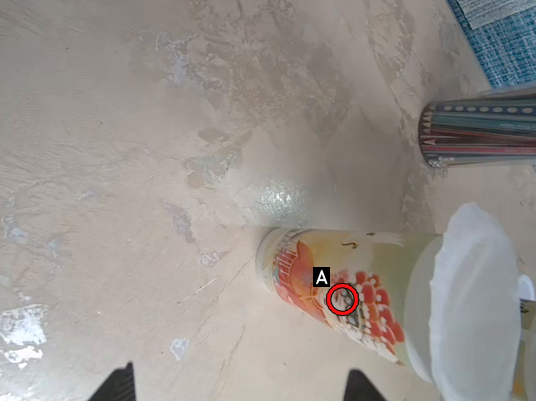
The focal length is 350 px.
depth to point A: 8.8 inches.
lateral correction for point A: Right.
